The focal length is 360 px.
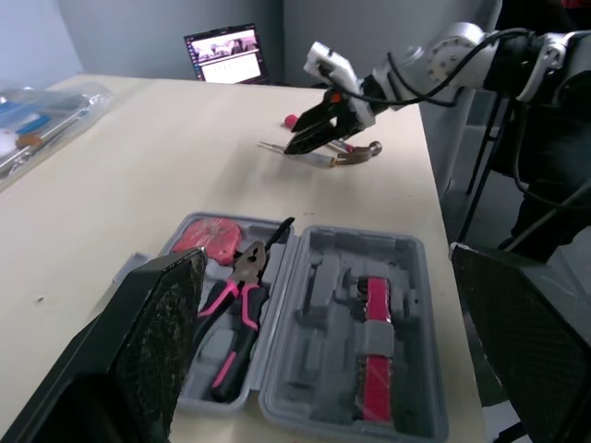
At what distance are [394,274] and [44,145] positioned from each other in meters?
0.54

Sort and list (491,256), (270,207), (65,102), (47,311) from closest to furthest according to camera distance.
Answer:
1. (491,256)
2. (47,311)
3. (270,207)
4. (65,102)

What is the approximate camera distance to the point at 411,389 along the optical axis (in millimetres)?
245

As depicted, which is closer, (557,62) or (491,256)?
(491,256)

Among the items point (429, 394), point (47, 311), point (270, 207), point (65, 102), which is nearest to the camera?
point (429, 394)

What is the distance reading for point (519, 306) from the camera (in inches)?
2.84

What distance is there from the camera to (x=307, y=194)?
455 mm

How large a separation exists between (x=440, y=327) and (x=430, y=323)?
20 mm

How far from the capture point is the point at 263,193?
18.10 inches

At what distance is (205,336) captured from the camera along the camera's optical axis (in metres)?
0.28

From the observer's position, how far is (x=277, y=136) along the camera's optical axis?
58.7cm

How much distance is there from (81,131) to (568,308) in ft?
2.31

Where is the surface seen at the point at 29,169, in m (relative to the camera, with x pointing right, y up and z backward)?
(-0.387, 0.076, -0.513)

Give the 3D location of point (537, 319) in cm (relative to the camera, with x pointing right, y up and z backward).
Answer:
(4.4, -1.8, -6.7)

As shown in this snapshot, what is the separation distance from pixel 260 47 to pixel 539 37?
2.729ft

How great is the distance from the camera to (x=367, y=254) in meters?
0.35

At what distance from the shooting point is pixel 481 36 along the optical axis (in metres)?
0.35

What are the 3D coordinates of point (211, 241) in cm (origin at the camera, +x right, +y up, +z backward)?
(-8.5, -1.9, -35.9)

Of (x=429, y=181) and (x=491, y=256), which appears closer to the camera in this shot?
(x=491, y=256)

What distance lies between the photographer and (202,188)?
1.564ft

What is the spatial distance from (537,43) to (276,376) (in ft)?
1.24

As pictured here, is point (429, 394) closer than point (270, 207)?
Yes

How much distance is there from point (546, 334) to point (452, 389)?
0.716 feet
